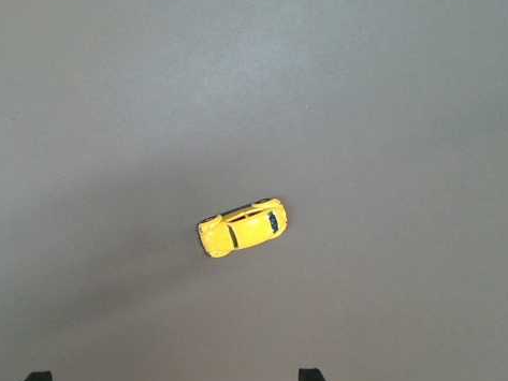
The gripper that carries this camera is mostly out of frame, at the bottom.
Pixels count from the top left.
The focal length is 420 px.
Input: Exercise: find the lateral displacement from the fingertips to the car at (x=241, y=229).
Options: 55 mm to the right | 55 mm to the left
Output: 55 mm to the right
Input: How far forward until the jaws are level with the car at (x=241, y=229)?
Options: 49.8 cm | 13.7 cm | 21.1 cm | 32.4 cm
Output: 32.4 cm
